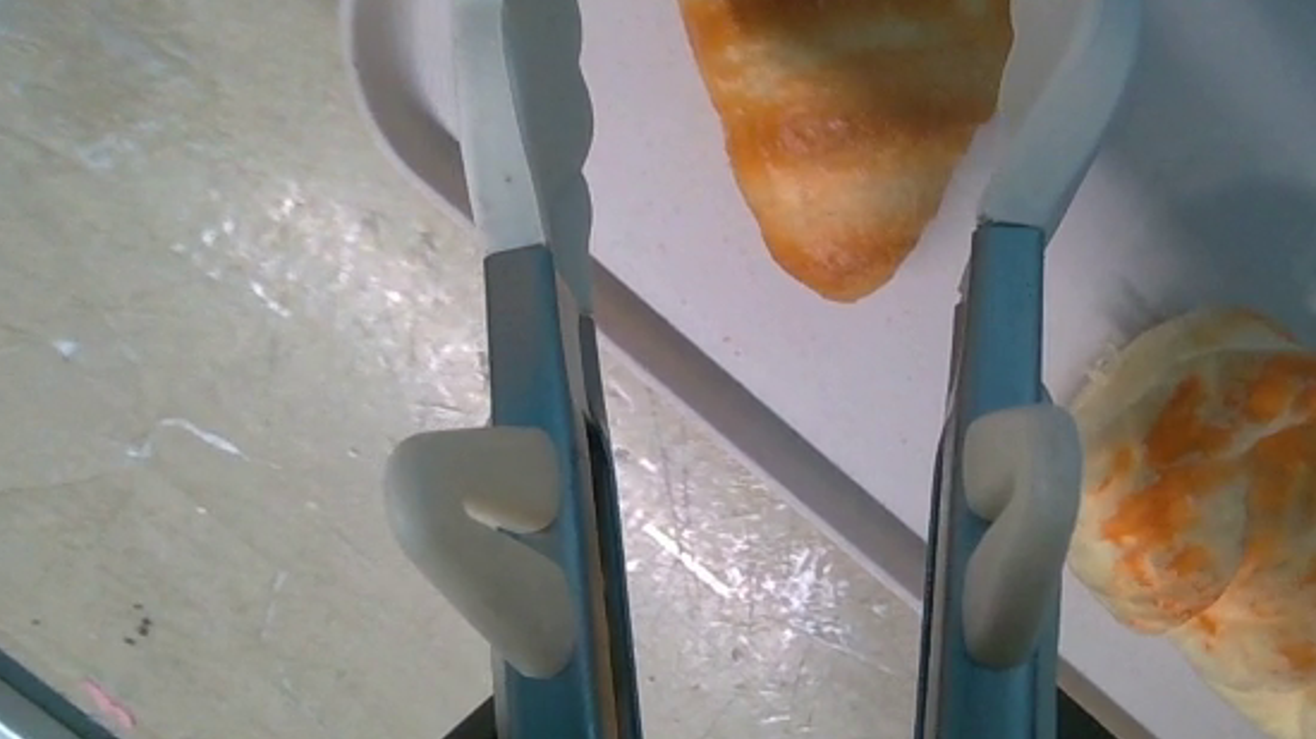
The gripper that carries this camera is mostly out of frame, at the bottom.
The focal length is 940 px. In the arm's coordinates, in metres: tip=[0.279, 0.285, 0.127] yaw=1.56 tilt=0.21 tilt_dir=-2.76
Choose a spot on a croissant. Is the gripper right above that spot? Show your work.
Croissant: pixel (1269, 527)
Spot straight below the gripper: (819, 403)
Error right in the image ~ 0.078 m
Error up in the image ~ -0.008 m
Image right, in the arm's axes = (cos(yaw), sin(yaw)) = (cos(1.56), sin(1.56)) = (0.011, 1.000)
Image up, in the arm's axes = (-sin(yaw), cos(yaw)) = (-1.000, 0.011)
Move = error right * image right + error up * image up = 0.078 * (0.011, 1.000) + (-0.008) * (-1.000, 0.011) = (0.009, 0.078) m
Target = tip + move = (0.279, 0.285) + (0.009, 0.078) = (0.288, 0.363) m
Length of the move = sqrt(0.009**2 + 0.078**2) = 0.079 m
Lined up (within 0.02 m)? 0.079 >= 0.02, so no
